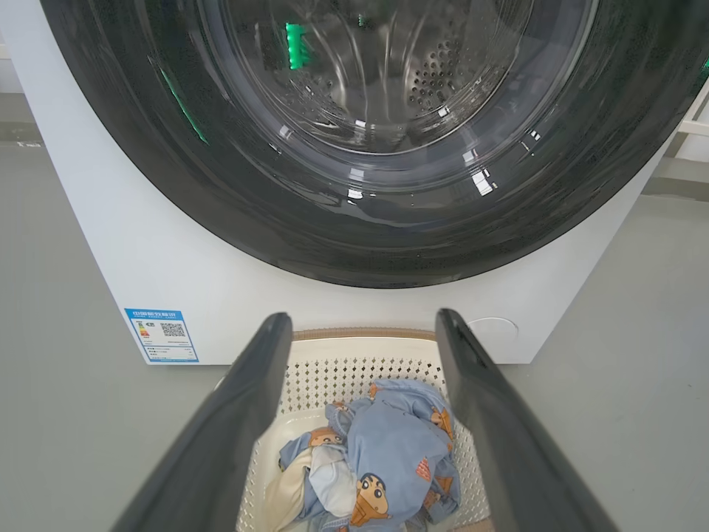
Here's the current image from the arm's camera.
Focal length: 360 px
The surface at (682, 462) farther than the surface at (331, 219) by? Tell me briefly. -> Estimated 0.13 m.
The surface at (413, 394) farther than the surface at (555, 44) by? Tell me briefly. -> Estimated 0.17 m.
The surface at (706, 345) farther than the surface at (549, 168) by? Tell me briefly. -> Estimated 0.35 m.
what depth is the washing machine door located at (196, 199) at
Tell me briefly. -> Close to 0.32 m.
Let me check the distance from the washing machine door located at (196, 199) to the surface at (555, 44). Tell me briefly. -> Somewhere around 0.33 m.
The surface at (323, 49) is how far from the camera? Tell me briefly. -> Close to 0.31 m.
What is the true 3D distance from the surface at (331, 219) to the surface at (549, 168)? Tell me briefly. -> About 0.20 m apart.
